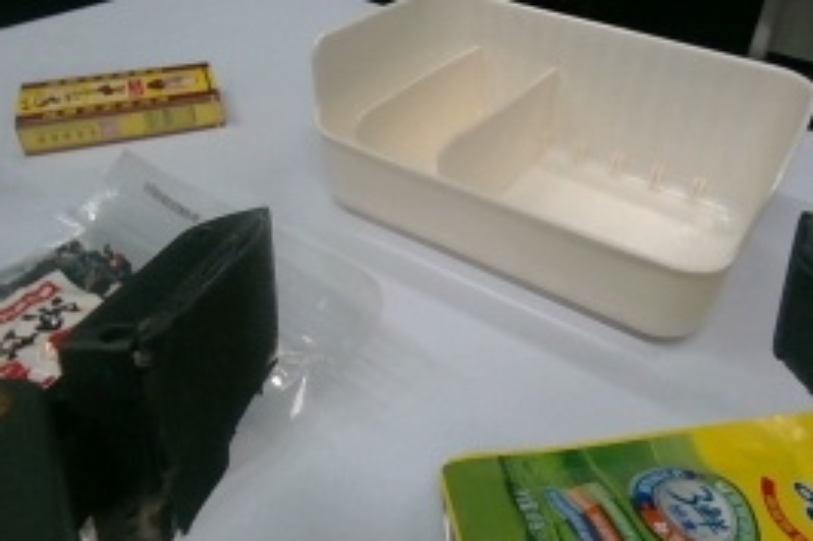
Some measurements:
Of the white divided box at (563, 154) and the small yellow-red box at (120, 108), the more compact one in real life is the small yellow-red box.
To reach the horizontal middle of the picture, the white divided box at (563, 154) must slide left.
Relative to the white divided box at (563, 154), the small yellow-red box at (120, 108) is, in the camera's directions, 28.1 cm left, 2.9 cm up and 0.3 cm back.
To get to the spot where the yellow-green pouch at (701, 508) is, the white divided box at (563, 154) should go, by the camera's axes, 1.3 cm right, 13.6 cm down and 20.6 cm back.
